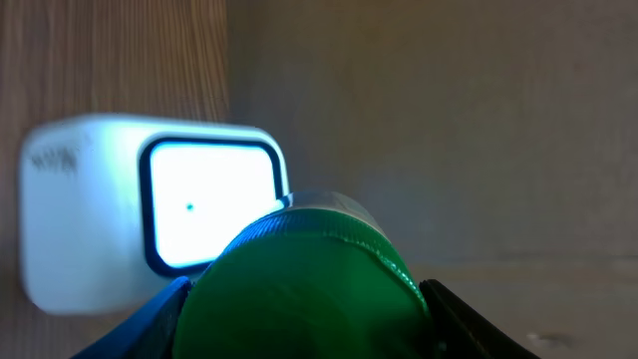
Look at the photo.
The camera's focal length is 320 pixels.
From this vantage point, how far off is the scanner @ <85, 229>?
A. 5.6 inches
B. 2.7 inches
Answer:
A. 5.6 inches
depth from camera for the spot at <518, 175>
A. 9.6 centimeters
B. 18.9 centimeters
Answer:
B. 18.9 centimeters
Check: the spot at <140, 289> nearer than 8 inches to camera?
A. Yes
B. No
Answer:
A. Yes
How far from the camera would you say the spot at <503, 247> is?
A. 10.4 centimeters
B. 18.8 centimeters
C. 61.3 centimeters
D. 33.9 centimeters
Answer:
B. 18.8 centimeters
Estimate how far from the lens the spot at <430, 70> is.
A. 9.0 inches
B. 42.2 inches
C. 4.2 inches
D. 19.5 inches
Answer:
A. 9.0 inches
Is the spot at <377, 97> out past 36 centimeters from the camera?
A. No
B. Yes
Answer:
A. No
